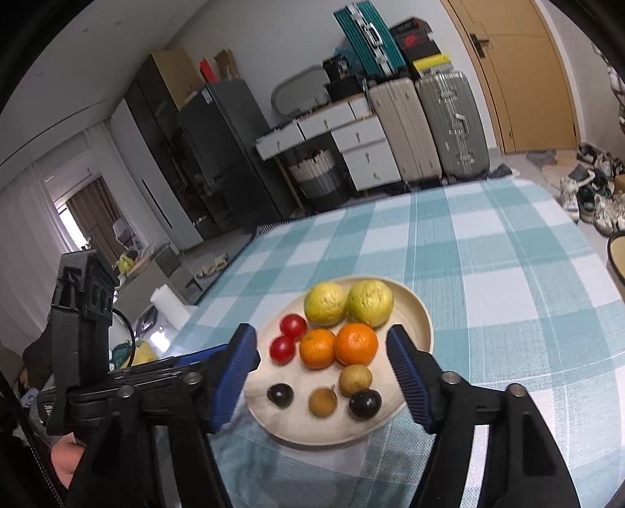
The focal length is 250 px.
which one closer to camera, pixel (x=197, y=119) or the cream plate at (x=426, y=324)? The cream plate at (x=426, y=324) is nearer.
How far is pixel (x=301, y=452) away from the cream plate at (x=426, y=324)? My estimate is 15.8cm.
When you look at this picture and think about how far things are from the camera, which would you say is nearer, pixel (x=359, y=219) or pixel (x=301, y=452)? That's pixel (x=301, y=452).
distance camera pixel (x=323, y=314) That's 25.0cm.
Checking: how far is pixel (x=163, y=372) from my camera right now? It's 10.6cm away.
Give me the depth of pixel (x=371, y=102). Looks like 133.7cm.
